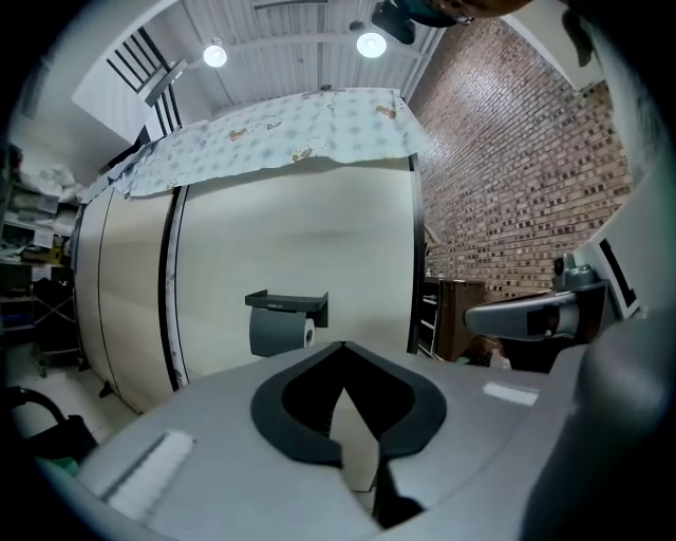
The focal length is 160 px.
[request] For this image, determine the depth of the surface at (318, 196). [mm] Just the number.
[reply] 421
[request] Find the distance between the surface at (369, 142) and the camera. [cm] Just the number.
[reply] 39.3
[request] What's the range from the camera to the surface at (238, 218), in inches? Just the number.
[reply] 17.7
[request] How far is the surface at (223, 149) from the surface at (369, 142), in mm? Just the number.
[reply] 538
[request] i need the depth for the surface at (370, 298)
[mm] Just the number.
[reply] 394
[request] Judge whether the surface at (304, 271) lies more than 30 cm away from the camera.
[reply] Yes.
